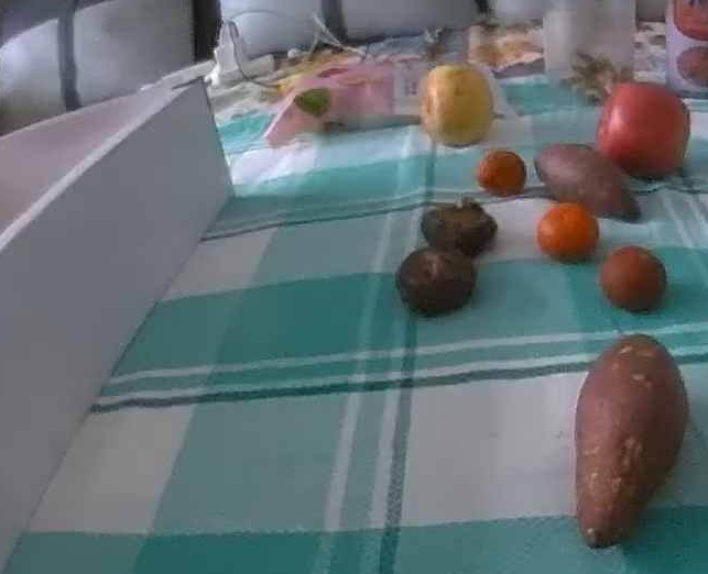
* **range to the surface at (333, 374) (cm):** 30.8
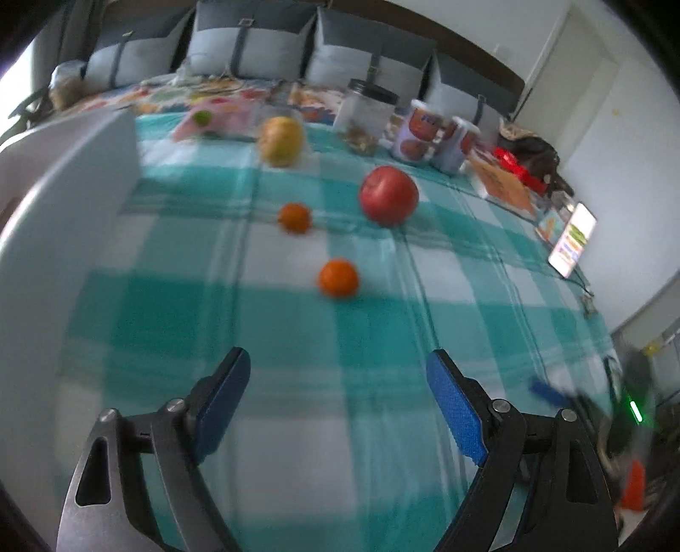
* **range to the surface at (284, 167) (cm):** 31.5
